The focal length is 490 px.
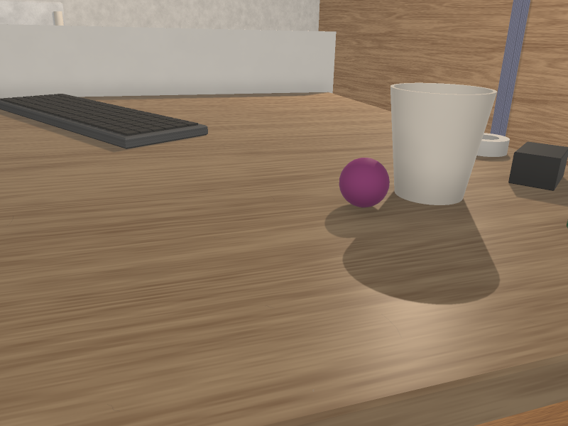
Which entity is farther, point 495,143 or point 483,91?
point 495,143

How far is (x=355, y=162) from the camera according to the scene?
40.7 centimetres

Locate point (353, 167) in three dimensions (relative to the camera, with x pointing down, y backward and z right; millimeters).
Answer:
(-38, -403, 58)

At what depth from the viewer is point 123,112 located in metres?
0.75

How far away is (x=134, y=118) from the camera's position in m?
0.71

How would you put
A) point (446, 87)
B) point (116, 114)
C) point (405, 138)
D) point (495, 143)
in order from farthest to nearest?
1. point (116, 114)
2. point (495, 143)
3. point (446, 87)
4. point (405, 138)

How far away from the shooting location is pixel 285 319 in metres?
0.26

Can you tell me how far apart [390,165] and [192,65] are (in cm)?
67.1

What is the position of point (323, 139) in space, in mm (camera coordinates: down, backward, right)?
(-103, -680, 55)

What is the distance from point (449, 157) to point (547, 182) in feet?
0.46

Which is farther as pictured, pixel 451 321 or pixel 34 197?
pixel 34 197

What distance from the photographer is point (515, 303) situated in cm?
27.7

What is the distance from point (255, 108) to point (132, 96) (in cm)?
30.3

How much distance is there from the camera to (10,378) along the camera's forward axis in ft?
0.69

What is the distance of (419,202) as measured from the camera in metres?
0.43

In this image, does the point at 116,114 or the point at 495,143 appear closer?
the point at 495,143

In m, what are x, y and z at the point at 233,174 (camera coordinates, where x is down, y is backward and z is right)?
(-0.041, -0.509, -0.053)

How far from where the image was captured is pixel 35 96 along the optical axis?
2.921 feet

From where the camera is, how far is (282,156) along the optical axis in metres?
0.58

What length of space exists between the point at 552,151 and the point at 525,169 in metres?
0.04

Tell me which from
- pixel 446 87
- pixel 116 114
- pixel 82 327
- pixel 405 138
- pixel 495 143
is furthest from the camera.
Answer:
pixel 116 114

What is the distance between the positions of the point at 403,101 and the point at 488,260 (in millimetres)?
155

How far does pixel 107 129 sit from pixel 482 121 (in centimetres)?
46.0
